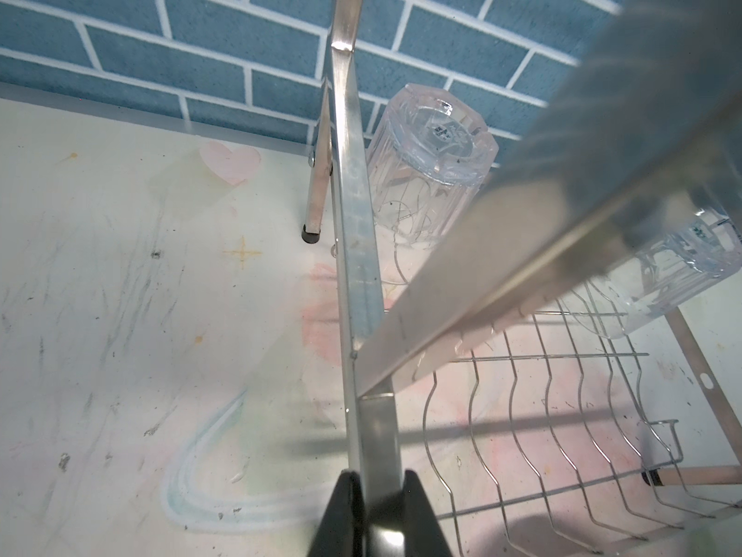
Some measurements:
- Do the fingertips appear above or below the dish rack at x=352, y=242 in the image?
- Below.
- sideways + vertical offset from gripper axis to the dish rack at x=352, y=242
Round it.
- Left by 1cm / up by 6cm.
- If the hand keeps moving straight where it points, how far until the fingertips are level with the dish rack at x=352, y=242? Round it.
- 3cm.
